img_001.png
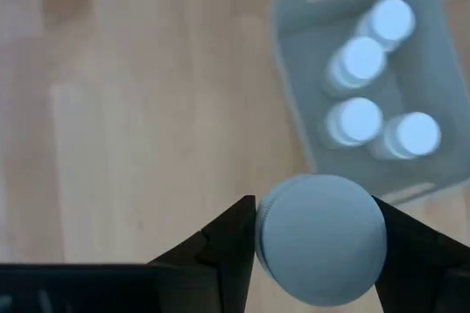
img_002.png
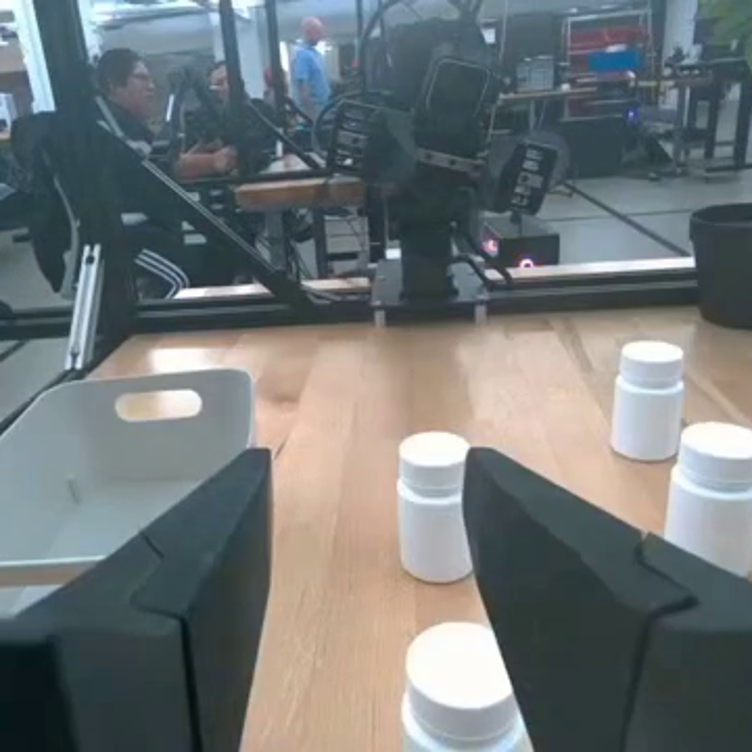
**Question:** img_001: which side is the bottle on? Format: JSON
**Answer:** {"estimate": "right"}

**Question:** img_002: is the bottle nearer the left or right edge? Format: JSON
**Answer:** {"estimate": "right"}

